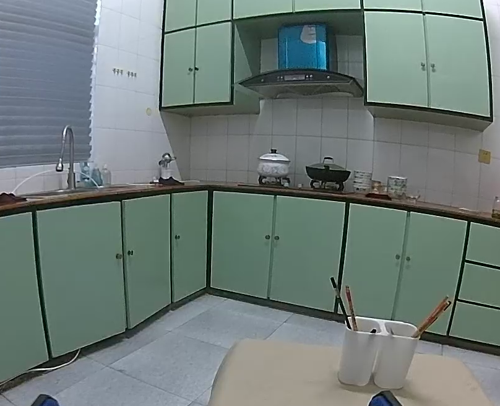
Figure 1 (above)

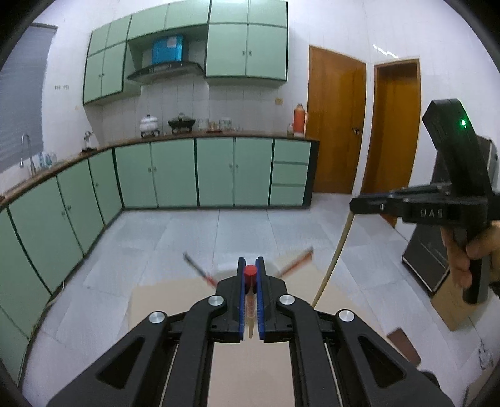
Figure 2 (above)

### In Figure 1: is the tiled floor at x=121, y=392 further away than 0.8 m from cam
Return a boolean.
True

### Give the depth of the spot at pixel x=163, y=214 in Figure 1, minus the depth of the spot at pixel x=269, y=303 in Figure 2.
2.1 m.

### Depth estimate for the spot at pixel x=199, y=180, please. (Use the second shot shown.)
Around 1.8 m.

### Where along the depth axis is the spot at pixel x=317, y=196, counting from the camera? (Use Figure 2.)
Around 2.5 m.

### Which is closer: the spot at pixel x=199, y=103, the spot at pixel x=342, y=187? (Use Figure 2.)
The spot at pixel x=199, y=103.

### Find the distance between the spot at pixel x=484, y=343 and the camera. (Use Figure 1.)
Around 1.8 m.

